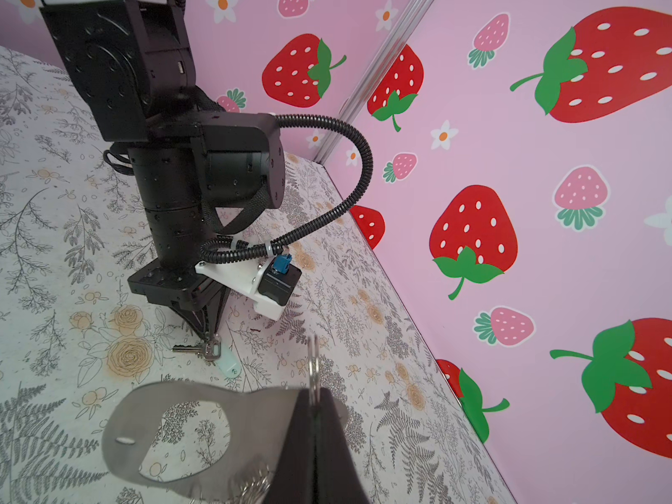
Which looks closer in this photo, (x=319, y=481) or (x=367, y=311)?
(x=319, y=481)

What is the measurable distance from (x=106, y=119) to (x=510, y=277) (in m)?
0.62

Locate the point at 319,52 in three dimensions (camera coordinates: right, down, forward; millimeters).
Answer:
(-43, -468, 693)

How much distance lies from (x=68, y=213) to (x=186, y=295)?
21.8 cm

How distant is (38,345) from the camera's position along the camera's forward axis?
0.23 metres

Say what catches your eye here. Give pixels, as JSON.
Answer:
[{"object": "keyring", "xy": [229, 362]}]

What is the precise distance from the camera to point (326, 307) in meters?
0.49

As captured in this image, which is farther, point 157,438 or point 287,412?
point 287,412

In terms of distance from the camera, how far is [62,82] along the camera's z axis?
1.412 ft

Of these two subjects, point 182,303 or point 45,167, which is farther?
point 45,167

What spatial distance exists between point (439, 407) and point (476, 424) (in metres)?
0.12

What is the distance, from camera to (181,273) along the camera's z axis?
25.3cm

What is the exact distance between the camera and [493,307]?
570mm

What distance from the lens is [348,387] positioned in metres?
0.42

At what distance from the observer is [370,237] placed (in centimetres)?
78.5

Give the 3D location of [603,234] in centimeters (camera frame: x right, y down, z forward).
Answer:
(41.7, -2.6, 47.4)

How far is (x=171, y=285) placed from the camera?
0.24 meters
